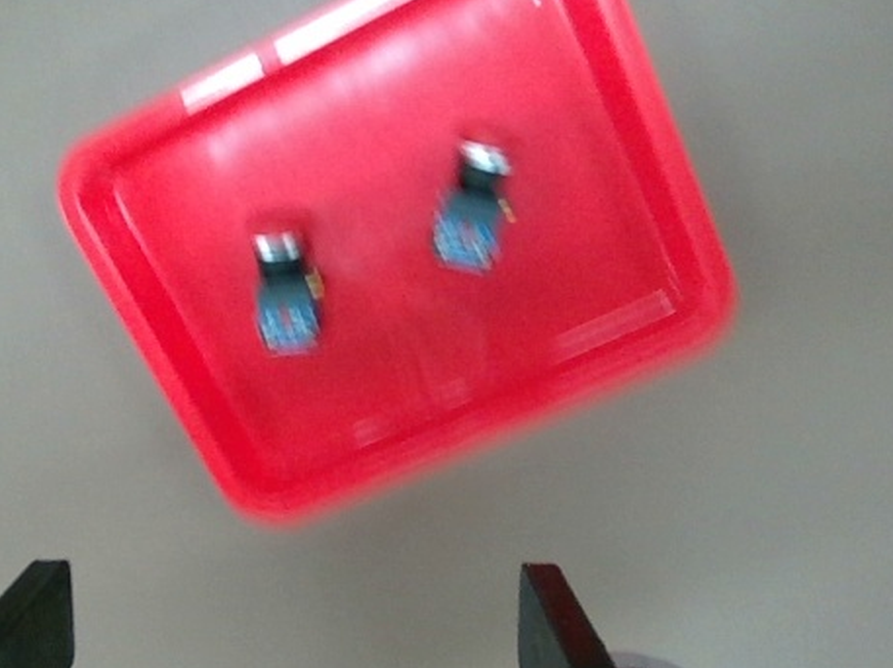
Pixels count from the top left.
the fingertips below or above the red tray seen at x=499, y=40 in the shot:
Below.
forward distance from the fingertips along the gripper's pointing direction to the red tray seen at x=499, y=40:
28 cm.
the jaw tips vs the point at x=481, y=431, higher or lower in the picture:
Lower.
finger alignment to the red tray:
10 cm right, 18 cm up.
